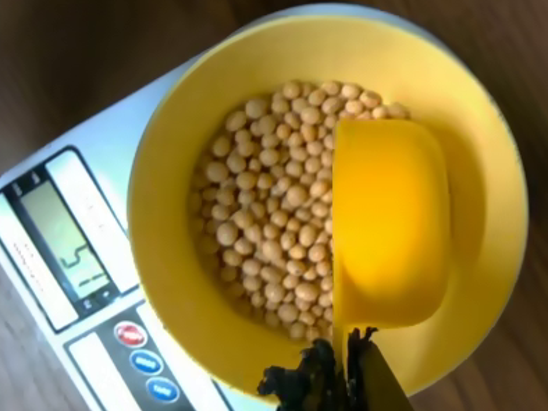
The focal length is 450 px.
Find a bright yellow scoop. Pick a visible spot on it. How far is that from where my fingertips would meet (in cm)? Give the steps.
Where the fingertips would meet: at (327, 385), depth ≈ 9.5 cm
Bright yellow scoop: at (390, 222), depth ≈ 12.2 cm
Forward = object depth − fingertip depth = 12.2 − 9.5 = 2.7 cm
Right of the fingertips ≈ 1.7 cm
Down from the fingertips ≈ -3.4 cm
Total distance = √(forward² + right² + down²) = √(2.7² + 1.7² + (-3.4)²) = 4.7 cm
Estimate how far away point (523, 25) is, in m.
0.21
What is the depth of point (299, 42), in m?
0.14
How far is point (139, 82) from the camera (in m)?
0.21
